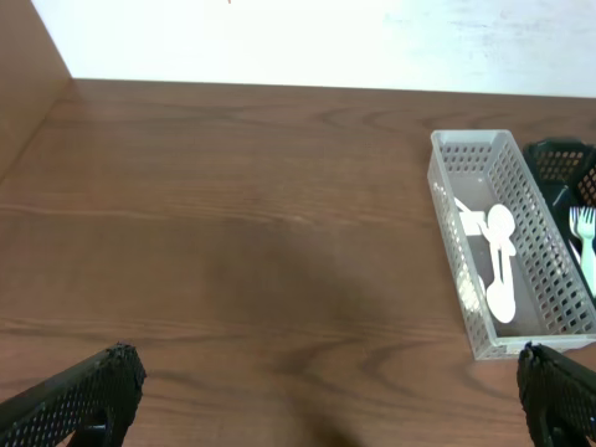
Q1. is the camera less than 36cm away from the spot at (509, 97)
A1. No.

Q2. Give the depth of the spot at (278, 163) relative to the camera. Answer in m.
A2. 0.702m.

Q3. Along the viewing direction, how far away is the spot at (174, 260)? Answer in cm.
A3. 59.0cm.

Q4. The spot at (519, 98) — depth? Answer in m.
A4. 0.794m.

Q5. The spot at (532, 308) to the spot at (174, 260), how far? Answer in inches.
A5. 19.7in.

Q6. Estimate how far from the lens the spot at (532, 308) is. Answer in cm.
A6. 52.1cm.

